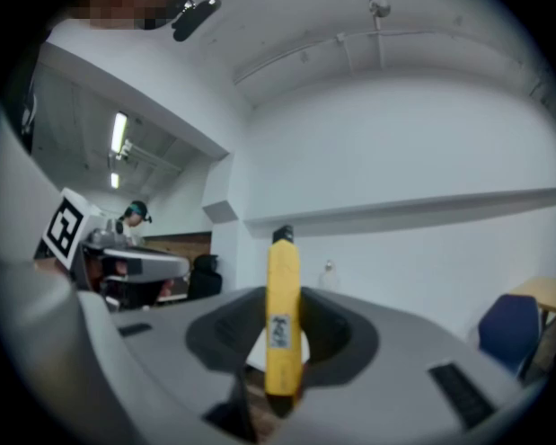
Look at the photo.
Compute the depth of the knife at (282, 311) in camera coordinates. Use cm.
10.5 centimeters.
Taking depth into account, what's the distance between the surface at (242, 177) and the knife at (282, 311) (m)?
1.219 meters.
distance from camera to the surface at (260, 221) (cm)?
114.5 centimeters.
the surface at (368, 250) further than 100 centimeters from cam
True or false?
False.
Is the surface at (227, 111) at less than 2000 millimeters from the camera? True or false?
True.
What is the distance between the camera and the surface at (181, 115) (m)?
0.752 meters.
